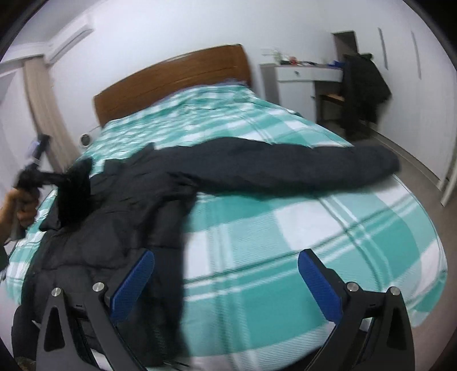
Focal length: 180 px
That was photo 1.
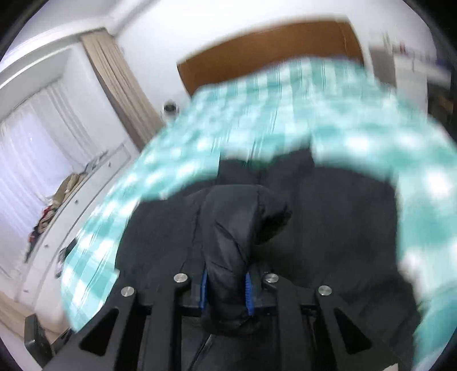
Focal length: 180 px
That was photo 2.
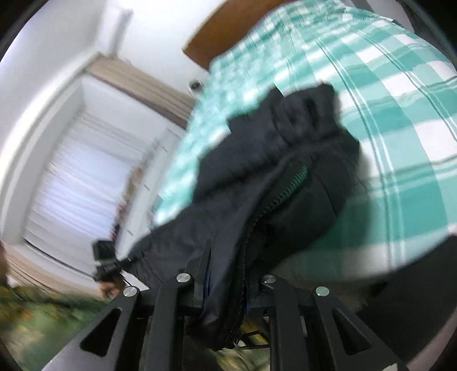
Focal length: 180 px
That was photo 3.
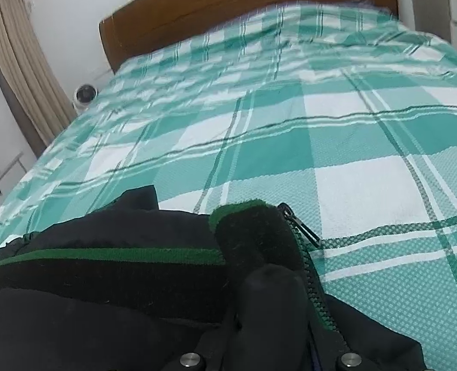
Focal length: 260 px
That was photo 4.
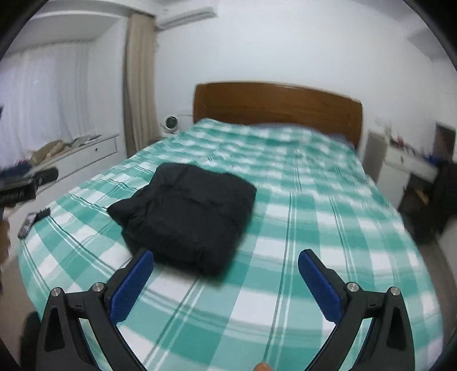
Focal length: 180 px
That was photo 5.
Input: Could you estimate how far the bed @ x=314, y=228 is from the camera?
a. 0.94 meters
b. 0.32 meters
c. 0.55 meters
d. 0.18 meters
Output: c.
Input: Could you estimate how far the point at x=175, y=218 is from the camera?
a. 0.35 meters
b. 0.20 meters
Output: a.
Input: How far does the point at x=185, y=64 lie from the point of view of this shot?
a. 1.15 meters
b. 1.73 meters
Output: b.
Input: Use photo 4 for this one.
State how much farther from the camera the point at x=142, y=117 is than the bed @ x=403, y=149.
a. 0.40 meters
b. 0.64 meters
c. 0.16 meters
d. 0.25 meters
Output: a.
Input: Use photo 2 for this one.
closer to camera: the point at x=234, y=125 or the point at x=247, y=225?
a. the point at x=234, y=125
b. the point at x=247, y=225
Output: b.
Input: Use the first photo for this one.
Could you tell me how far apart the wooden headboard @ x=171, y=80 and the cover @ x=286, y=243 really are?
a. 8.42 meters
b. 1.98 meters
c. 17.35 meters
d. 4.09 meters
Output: b.
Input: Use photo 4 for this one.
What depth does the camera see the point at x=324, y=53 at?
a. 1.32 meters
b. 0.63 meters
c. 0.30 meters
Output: b.
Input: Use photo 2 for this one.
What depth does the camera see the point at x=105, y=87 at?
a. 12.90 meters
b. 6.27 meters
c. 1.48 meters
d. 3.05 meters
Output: c.
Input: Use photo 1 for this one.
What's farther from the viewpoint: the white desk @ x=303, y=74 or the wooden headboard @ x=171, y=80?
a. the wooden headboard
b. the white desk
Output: a.
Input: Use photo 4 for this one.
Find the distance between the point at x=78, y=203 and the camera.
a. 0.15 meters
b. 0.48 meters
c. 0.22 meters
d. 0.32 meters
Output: d.
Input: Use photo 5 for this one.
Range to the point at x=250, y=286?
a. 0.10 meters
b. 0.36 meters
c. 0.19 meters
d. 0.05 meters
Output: b.
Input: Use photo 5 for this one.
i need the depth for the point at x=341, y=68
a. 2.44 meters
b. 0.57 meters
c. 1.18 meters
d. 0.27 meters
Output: c.
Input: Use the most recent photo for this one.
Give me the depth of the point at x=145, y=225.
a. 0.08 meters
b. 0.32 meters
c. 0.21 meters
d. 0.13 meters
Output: b.
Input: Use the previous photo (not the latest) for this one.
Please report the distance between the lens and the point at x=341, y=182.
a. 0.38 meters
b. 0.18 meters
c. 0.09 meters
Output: b.
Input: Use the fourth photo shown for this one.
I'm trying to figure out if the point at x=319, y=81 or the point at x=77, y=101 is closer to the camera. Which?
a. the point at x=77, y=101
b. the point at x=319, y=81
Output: b.
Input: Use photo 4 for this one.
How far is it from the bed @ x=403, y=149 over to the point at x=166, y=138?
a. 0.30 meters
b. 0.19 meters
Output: a.
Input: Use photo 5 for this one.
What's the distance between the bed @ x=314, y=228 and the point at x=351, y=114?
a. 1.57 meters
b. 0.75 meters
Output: a.
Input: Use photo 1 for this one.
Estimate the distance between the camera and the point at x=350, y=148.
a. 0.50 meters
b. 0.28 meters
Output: b.
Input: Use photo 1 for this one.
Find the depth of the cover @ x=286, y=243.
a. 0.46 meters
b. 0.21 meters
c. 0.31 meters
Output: b.
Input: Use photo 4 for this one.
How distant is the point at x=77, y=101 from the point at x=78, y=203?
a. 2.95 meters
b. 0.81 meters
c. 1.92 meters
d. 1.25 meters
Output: c.
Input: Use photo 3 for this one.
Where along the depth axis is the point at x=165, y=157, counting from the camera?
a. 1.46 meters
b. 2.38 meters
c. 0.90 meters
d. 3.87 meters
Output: b.
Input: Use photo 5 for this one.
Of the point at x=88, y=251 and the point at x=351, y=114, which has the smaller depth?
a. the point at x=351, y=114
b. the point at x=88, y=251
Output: b.
